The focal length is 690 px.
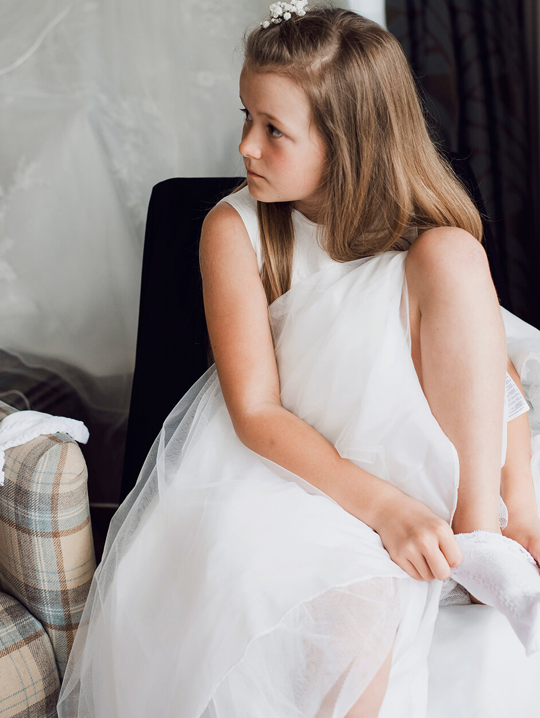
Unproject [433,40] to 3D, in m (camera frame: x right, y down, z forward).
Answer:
(0.36, -0.70, 1.51)

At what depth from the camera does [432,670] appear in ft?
2.43

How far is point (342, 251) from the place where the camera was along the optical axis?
1000 mm

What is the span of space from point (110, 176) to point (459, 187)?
36.6 inches

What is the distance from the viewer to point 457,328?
83cm

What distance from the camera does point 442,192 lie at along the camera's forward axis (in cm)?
100

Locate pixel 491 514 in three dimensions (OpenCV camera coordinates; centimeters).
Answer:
(26, 18, 80)

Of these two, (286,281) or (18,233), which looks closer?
(286,281)

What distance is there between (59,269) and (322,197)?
35.8 inches

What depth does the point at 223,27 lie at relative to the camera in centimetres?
160

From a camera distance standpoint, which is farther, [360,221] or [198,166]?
[198,166]

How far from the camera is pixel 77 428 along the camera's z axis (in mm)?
1024

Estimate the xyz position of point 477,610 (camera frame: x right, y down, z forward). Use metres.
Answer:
(0.23, 0.28, 0.77)

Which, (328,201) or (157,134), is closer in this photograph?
(328,201)

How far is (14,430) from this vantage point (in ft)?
3.31

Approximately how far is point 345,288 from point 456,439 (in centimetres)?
25

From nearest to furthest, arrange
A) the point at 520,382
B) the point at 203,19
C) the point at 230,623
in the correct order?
the point at 230,623 < the point at 520,382 < the point at 203,19

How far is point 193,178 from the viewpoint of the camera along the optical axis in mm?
1351

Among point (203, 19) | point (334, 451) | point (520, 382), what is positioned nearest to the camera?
point (334, 451)

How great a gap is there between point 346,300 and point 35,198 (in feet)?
3.46

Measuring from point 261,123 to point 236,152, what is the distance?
0.77 metres

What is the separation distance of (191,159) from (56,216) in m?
0.36

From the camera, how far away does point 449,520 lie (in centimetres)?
80
